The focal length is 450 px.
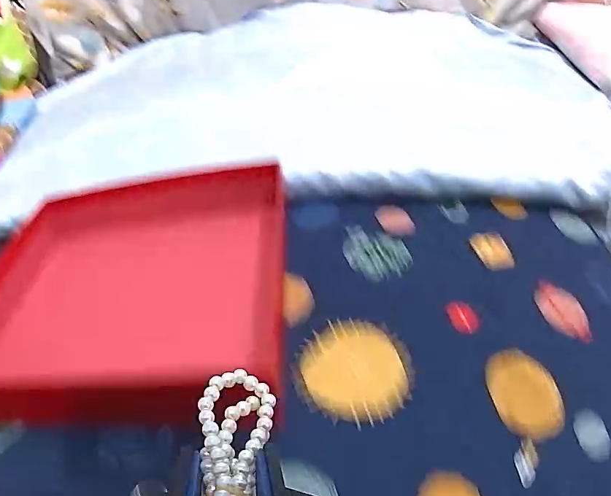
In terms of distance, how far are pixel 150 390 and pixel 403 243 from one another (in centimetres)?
23.6

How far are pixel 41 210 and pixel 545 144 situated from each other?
54.6 cm

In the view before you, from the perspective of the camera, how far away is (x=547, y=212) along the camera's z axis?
1.353ft

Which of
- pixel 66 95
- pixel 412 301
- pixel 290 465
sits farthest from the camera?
pixel 66 95

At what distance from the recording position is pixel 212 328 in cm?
29.9

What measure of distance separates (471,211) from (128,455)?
1.157ft

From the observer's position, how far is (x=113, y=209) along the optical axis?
1.349ft

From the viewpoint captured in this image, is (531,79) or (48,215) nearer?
(48,215)

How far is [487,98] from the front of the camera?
60.2 cm

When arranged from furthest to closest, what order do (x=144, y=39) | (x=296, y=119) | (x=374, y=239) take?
(x=144, y=39) → (x=296, y=119) → (x=374, y=239)

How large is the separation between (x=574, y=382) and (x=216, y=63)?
0.823m

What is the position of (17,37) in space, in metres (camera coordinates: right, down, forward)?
(-0.601, -0.522, 0.795)

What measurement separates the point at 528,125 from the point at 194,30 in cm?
87.3

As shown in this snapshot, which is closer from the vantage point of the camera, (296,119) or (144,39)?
(296,119)

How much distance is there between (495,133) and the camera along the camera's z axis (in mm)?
486

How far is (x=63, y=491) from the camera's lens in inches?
7.81

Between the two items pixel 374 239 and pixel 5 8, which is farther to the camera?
pixel 5 8

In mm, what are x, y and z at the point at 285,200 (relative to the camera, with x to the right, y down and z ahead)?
(-18, -45, 427)

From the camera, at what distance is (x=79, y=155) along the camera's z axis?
512 millimetres

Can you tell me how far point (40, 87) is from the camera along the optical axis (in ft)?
2.911

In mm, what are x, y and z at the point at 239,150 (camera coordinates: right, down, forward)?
(-65, -102, 461)

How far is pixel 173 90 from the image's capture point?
71.1 cm

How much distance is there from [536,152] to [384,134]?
170 millimetres
